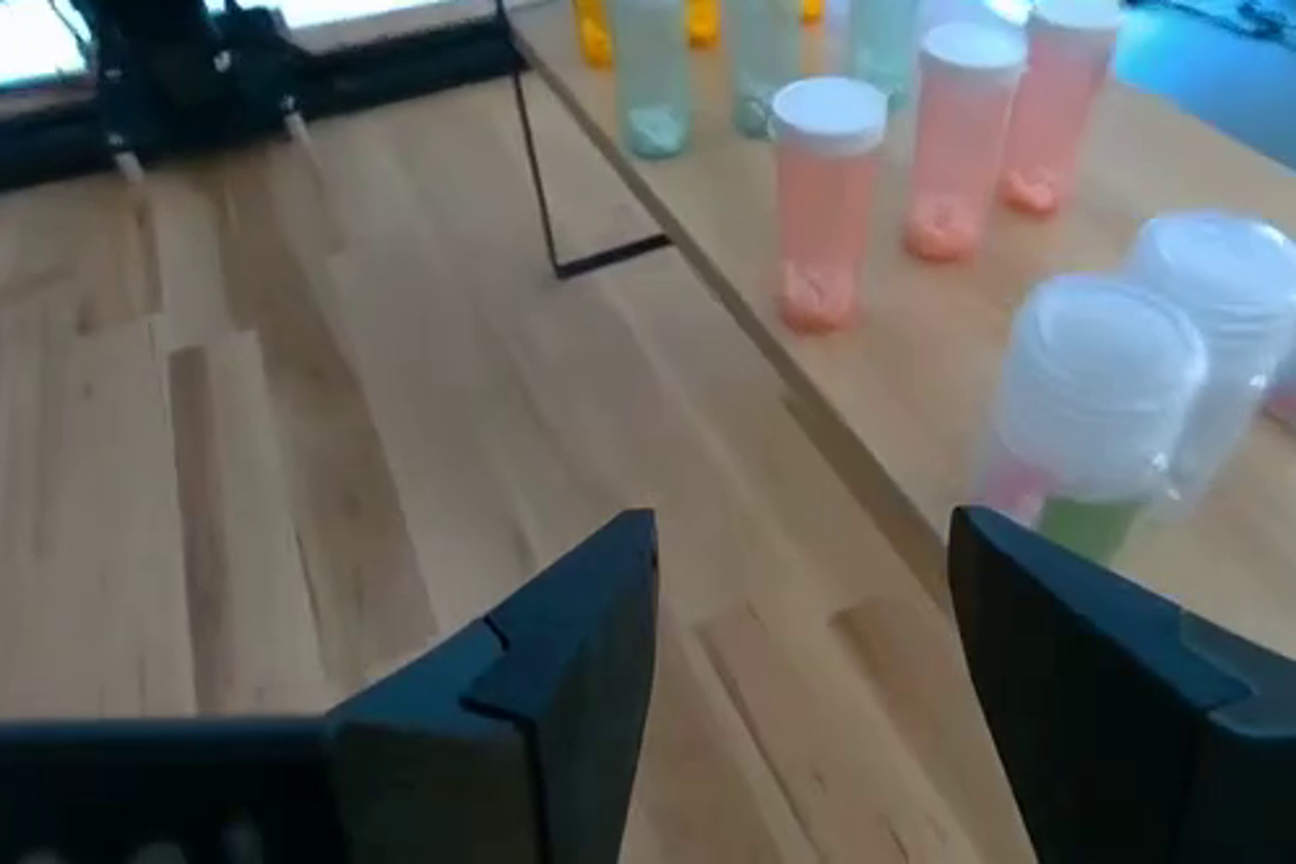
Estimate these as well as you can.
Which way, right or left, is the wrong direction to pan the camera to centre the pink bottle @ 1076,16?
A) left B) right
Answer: A
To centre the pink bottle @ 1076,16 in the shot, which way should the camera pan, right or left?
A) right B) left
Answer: A
